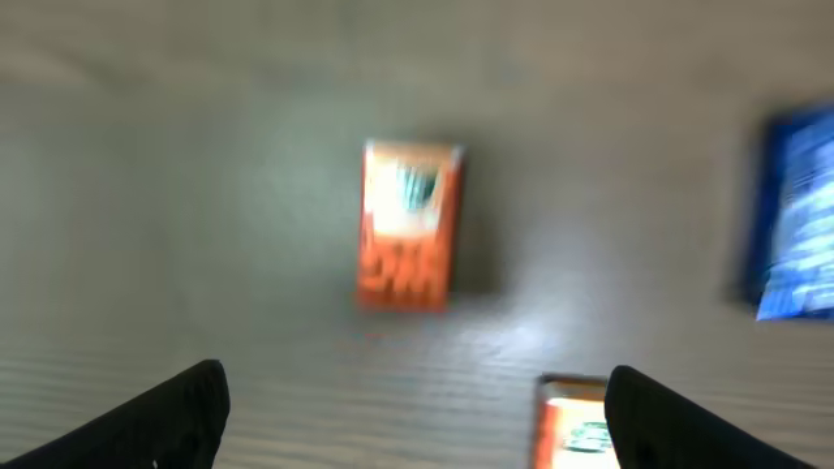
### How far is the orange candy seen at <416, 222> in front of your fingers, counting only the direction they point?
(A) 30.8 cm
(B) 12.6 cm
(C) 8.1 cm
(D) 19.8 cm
C

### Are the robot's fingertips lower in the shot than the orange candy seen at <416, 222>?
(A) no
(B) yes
B

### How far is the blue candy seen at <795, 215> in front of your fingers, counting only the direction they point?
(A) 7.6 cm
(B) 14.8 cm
A

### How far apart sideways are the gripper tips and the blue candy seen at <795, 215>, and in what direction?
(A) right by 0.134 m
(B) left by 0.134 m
A

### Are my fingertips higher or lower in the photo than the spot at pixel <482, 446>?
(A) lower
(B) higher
B

